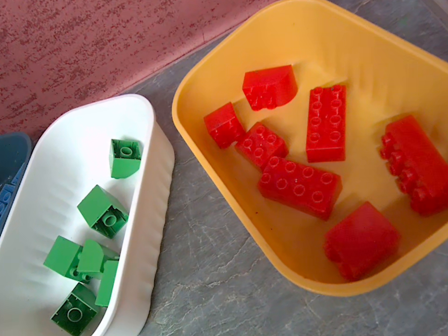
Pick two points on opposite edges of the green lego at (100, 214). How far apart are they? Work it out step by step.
Actual span ≈ 3.7 cm
Edges: (90, 226), (115, 198)
Span in the image = √((115 - 90)² + (226 - 198)²) = 38 px
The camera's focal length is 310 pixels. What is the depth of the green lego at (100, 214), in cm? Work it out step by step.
Distance = focal length × actual span / span in the image = 310 × 3.7 / 38 = 30.2 cm
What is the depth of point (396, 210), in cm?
23.9
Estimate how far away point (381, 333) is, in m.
0.22
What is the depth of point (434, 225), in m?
0.22
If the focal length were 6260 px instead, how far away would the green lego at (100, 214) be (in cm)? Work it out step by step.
Distance = focal length × actual span / span in the image = 6260 × 3.7 / 38 = 609.5 cm
